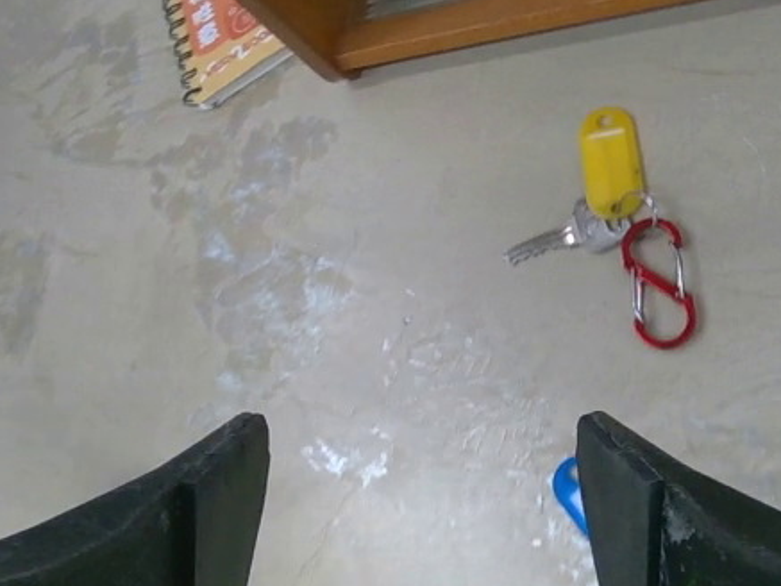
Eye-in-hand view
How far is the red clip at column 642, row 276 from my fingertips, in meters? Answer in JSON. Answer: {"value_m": 0.151}
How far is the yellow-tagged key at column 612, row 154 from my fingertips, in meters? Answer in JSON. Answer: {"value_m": 0.180}
